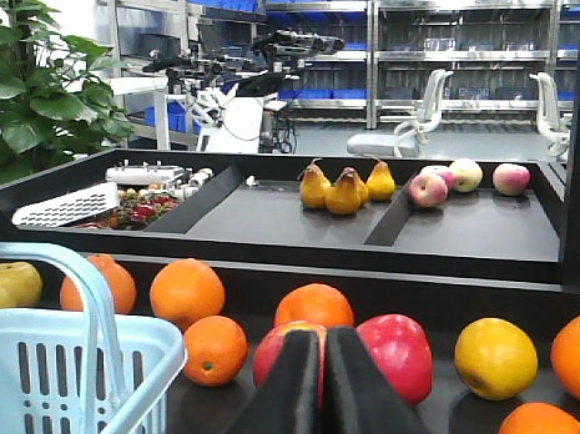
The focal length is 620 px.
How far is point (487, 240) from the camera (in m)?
1.138
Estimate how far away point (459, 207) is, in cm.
134.4
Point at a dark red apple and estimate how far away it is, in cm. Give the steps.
Position in the image: (393, 338)
Edge pixels: (381, 316), (427, 394)
Apparent span = √((427 − 381)² + (394 − 316)²) = 91 px
Physical span ≈ 8.7 cm
Depth = focal length × physical span ÷ apparent span = 620 × 8.7 ÷ 91 = 59.3 cm
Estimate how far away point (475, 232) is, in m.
1.177
